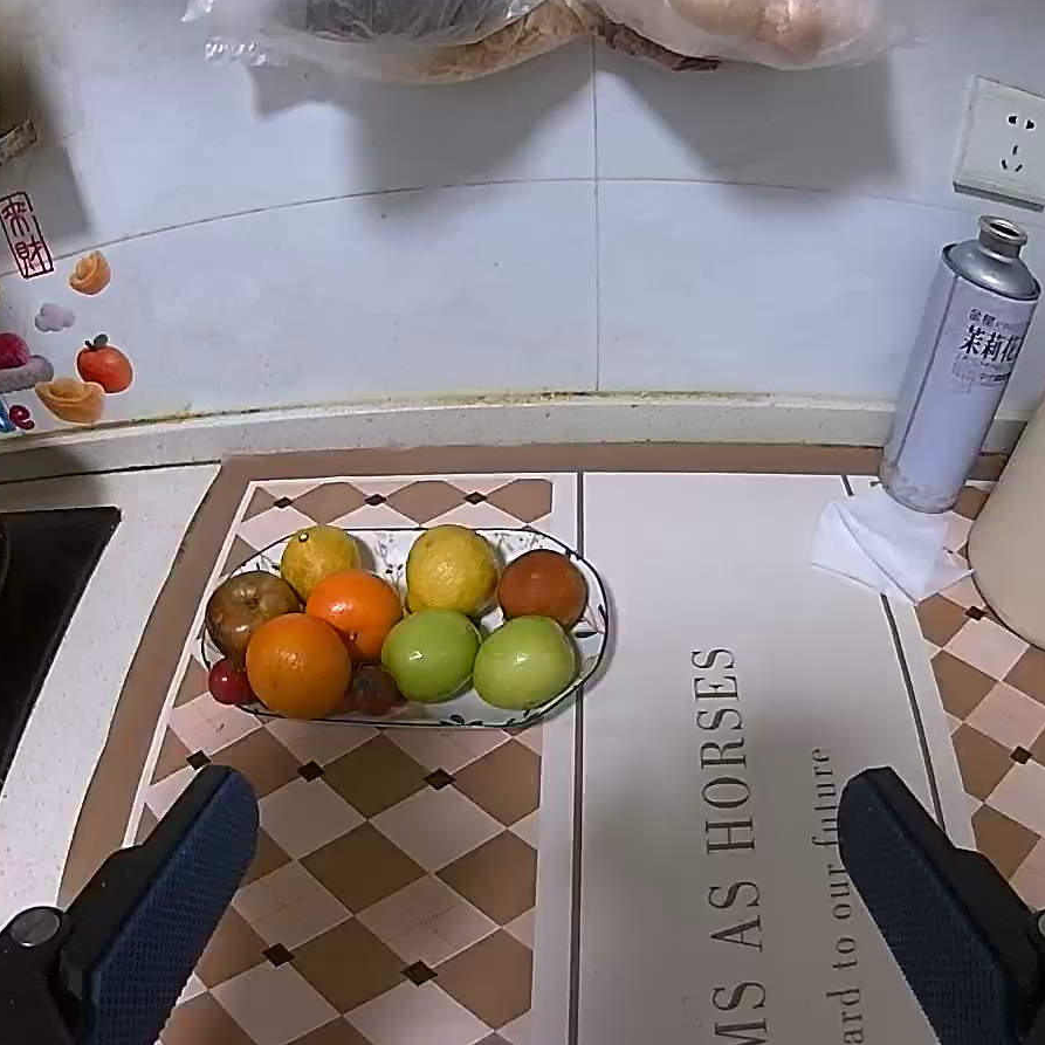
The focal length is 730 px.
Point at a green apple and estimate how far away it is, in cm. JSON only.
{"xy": [527, 662], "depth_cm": 41.4}
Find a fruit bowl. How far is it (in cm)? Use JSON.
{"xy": [384, 547], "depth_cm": 52.4}
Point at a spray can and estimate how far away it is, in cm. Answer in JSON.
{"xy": [982, 303], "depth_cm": 40.8}
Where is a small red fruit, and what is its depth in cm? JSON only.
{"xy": [228, 683], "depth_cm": 41.6}
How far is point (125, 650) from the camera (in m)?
0.496
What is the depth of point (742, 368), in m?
0.567
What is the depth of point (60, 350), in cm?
54.5
